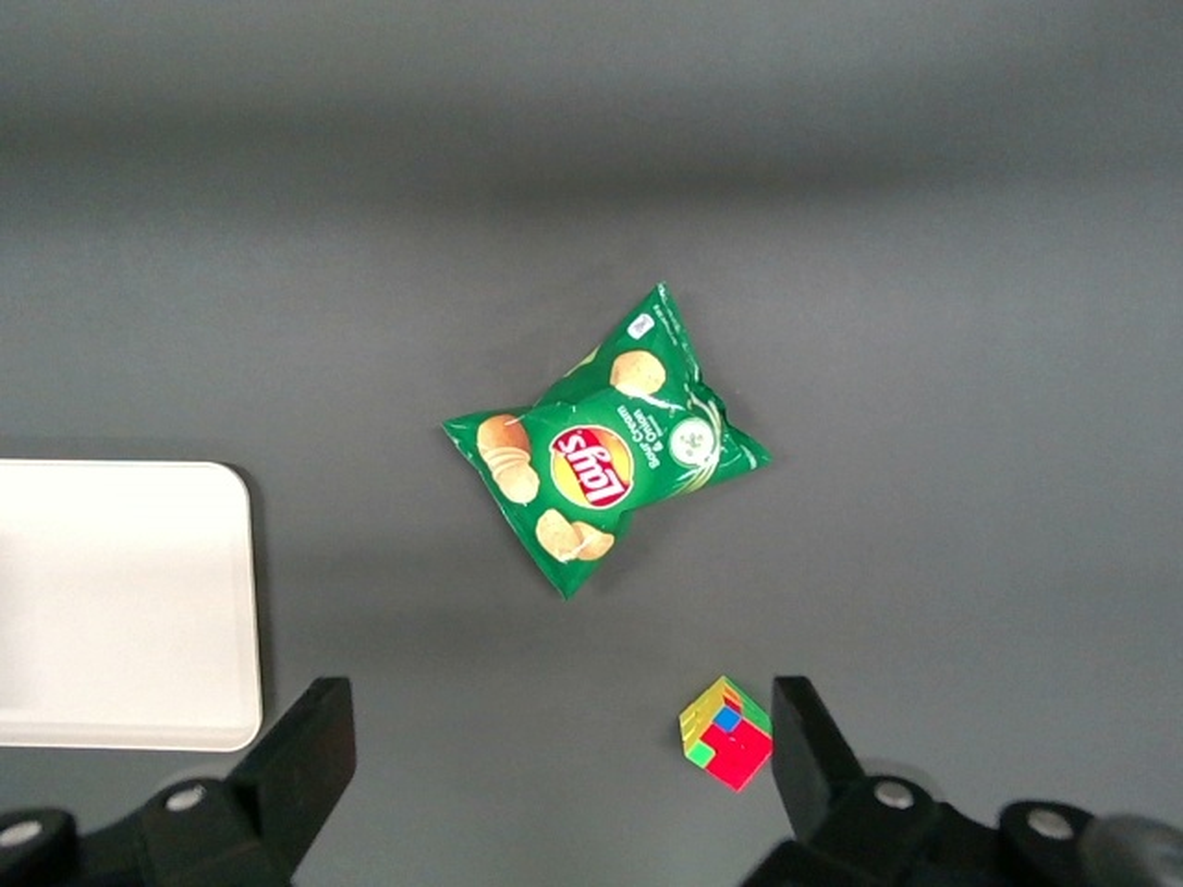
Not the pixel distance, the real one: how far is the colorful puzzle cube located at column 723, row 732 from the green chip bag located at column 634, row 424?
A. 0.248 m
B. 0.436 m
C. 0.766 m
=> A
